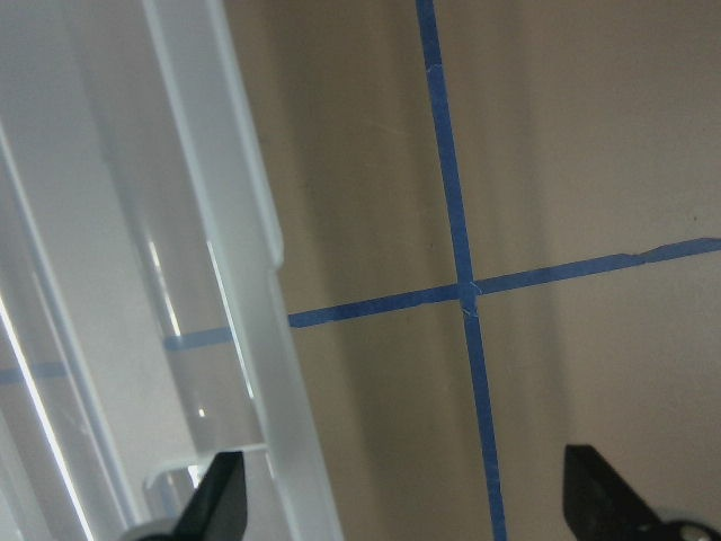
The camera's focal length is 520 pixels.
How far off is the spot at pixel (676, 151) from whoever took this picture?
approximately 31.9 centimeters
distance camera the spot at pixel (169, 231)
approximately 31.8 centimeters
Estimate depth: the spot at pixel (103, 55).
approximately 29.4 centimeters
